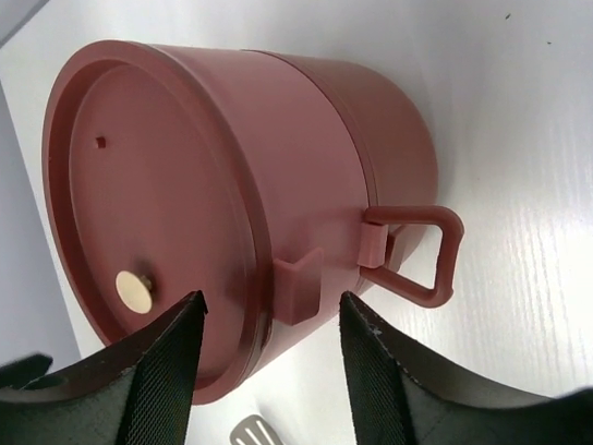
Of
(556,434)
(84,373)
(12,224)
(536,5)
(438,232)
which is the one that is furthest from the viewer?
(12,224)

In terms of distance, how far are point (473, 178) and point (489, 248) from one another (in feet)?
0.134

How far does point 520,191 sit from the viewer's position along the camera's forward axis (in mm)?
230

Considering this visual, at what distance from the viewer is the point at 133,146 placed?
0.543 ft

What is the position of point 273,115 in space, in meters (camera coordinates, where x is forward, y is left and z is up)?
(0.141, 0.008, 0.035)

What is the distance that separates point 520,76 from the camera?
219mm

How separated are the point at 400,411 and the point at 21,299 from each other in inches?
30.49

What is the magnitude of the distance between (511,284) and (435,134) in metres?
0.095

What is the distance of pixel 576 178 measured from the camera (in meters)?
0.214

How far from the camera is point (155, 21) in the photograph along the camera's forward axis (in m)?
0.378

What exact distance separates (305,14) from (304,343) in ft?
0.814

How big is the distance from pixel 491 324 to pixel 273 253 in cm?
18.7

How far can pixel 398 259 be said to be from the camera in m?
0.192

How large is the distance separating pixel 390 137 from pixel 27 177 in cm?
70.0

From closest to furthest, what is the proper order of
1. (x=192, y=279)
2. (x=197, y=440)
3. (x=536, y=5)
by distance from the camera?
(x=192, y=279) → (x=536, y=5) → (x=197, y=440)

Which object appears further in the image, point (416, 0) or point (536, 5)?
point (416, 0)

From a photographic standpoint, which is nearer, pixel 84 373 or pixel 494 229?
pixel 84 373

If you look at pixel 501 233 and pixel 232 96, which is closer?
pixel 232 96

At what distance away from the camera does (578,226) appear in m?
0.218

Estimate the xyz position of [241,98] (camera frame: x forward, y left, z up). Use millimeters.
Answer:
(135, 17, 39)

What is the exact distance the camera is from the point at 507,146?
23.0 cm

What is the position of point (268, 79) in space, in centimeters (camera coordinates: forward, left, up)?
(15.4, 1.0, 5.1)

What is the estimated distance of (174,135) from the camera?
0.476ft
